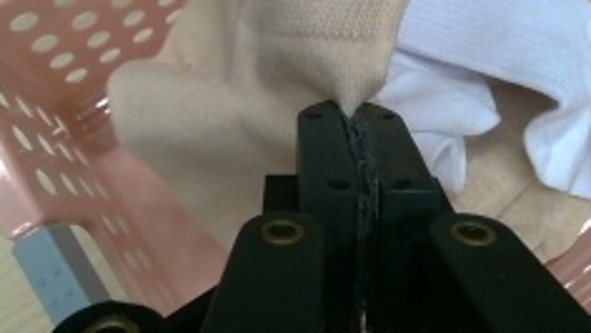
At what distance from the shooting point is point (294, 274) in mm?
66

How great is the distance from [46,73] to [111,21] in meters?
0.031

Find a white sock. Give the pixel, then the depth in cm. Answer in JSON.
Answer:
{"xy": [569, 71], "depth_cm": 19.1}

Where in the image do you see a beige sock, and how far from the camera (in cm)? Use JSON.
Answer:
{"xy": [269, 71], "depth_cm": 13.9}

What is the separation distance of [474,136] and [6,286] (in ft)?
0.637

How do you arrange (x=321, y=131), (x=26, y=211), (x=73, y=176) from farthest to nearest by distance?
1. (x=73, y=176)
2. (x=26, y=211)
3. (x=321, y=131)

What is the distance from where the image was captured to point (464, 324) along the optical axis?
65 millimetres

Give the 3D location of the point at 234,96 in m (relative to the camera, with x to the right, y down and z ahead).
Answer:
(-0.017, -0.019, 0.148)

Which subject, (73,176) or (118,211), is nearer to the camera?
(73,176)

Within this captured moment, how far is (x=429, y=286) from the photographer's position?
76 millimetres

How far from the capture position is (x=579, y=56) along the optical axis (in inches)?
7.89

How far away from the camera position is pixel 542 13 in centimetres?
20.6

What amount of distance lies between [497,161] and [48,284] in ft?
0.525

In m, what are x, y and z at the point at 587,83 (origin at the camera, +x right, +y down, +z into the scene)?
(0.108, -0.031, 0.199)

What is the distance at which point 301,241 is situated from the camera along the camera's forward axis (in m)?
0.072

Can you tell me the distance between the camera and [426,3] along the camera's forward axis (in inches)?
8.47

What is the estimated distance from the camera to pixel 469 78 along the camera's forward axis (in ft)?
0.692

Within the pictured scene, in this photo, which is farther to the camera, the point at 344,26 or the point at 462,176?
the point at 462,176
